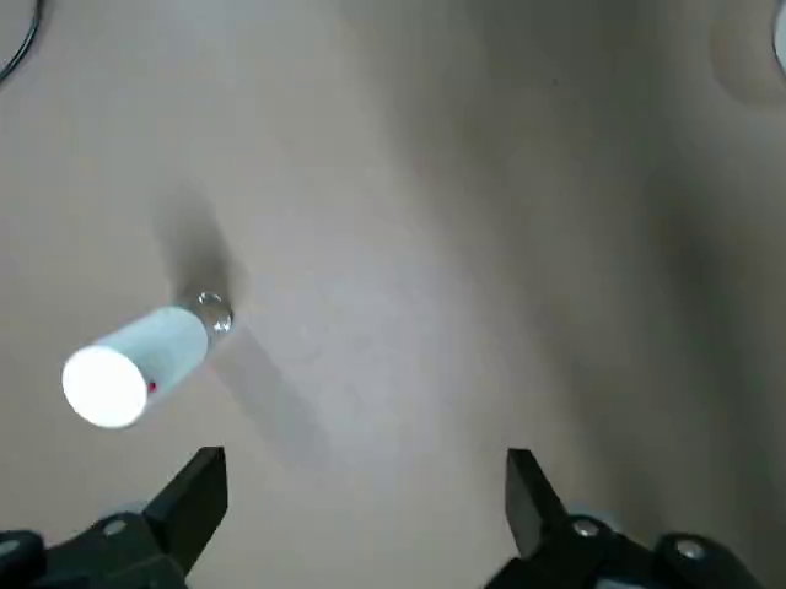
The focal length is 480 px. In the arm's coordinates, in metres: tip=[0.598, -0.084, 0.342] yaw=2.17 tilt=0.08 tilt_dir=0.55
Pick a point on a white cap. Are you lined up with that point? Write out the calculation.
White cap: at (105, 387)
Going straight down, the gripper lands at: (394, 280)
Error right in the picture ≈ -0.201 m
Error up in the picture ≈ -0.047 m
Picture right, in the arm's axes = (cos(yaw), sin(yaw)) = (cos(2.17), sin(2.17)) = (-0.564, 0.826)
Picture up, in the arm's axes = (-sin(yaw), cos(yaw)) = (-0.826, -0.564)
Move = error right × picture right + error up × picture up = -0.201 × (-0.564, 0.826) + (-0.047) × (-0.826, -0.564) = (0.152, -0.140) m
Goal = tip + move = (0.598, -0.084) + (0.152, -0.140) = (0.750, -0.224) m
Distance to move = √(0.152² + (-0.140)²) = 0.207 m
Lined up (within 0.02 m)? 0.207 ≥ 0.02, so no
